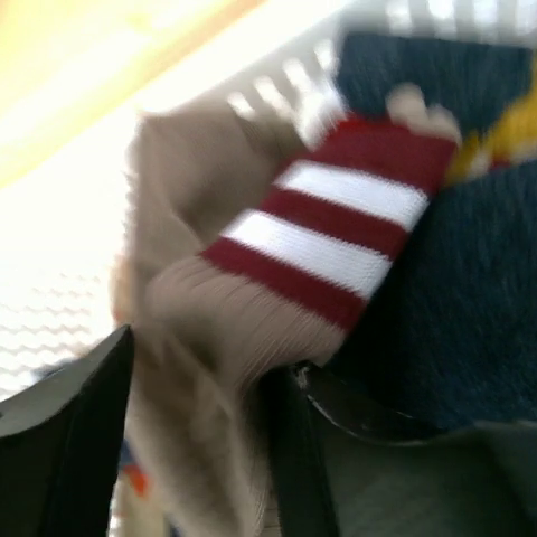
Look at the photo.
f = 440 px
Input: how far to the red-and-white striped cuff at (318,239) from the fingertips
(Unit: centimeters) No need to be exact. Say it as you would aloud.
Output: Six centimetres
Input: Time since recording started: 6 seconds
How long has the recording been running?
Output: 6 seconds
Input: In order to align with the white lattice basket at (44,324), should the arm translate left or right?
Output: Left
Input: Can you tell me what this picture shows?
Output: A close, slightly blurry view of dark gripper fingers at a piece of taupe and striped knitted fabric, with other cloth items in a white basket with holes in its sides.
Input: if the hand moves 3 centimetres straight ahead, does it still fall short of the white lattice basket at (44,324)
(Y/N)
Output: Y
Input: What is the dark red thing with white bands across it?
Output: It is a striped, ribbed knit piece of fabric that looks like the cuff of a sock or garment.
